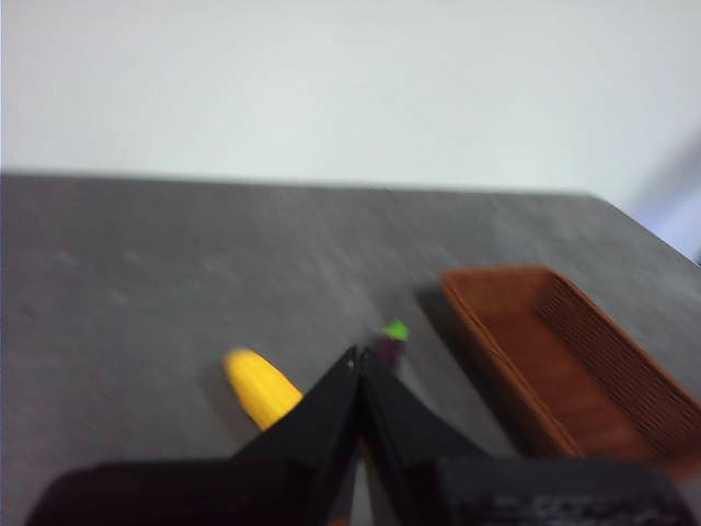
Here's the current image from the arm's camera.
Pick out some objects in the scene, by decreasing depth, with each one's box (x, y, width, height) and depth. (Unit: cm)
1. brown tray: [443, 266, 258, 212], 57.1 cm
2. yellow corn: [225, 348, 77, 83], 41.8 cm

